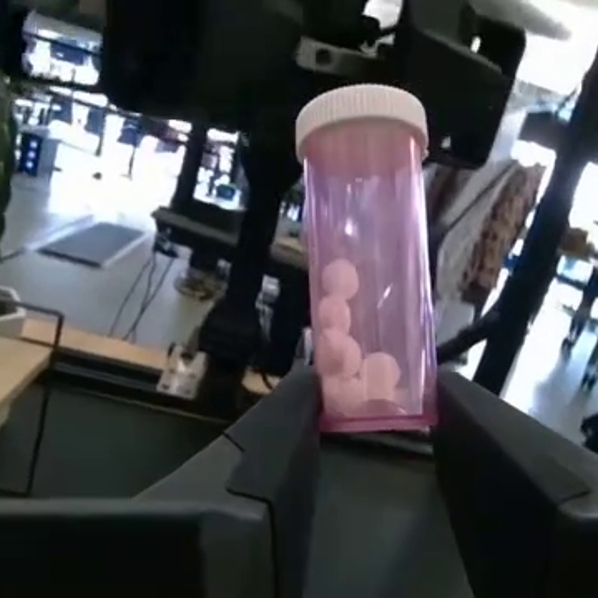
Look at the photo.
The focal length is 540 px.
Assuming grippers parked at each side edge of the image and the closer one picks things up, will the right gripper pick up the black bar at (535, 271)? Return JSON. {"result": "yes"}
Told to pick the object farther right in the photo, which should the robot choose: the pink bottle at (361, 123) or the black bar? Return JSON. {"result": "the black bar"}
